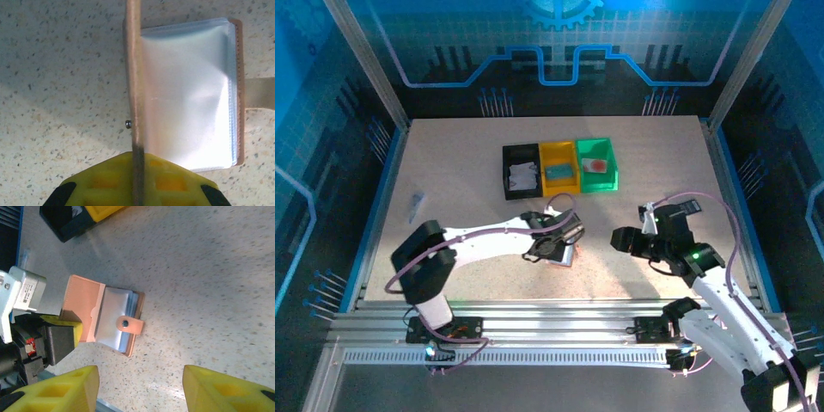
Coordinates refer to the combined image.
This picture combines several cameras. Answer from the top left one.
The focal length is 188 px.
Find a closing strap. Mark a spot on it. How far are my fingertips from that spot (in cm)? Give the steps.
Where the fingertips would meet: at (137, 164), depth ~ 9.3 cm
Closing strap: at (268, 93), depth ~ 12.4 cm
Forward = object depth - fingertip depth = 12.4 - 9.3 = 3.1 cm
Right of the fingertips ~ 8.8 cm
Down from the fingertips ~ -3.6 cm
Total distance = sqrt(forward**2 + right**2 + down**2) = sqrt(3.1**2 + 8.8**2 + (-3.6)**2) = 10.0 cm
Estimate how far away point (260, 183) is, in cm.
14.1
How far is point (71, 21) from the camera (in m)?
0.134
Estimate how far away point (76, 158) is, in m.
0.147
